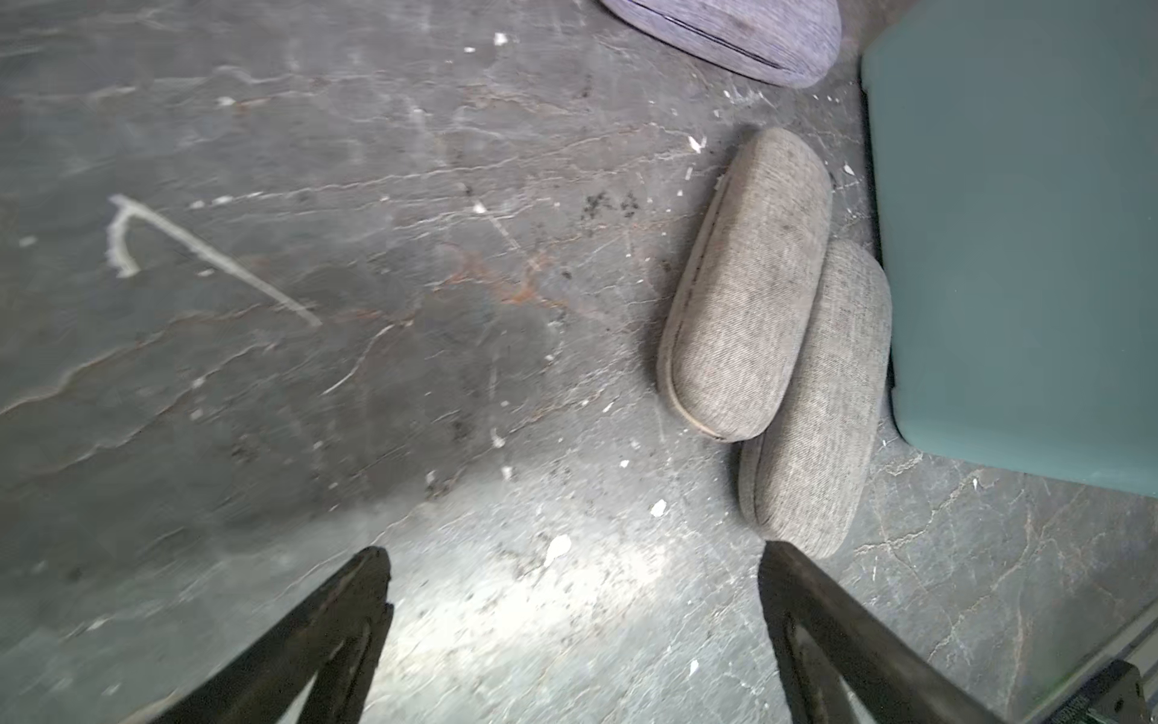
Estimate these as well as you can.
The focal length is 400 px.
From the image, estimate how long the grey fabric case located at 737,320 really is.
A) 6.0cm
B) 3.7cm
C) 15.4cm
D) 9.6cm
C

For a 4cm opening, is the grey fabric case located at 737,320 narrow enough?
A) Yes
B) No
B

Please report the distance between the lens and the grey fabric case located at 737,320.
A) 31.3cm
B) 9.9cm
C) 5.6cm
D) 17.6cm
D

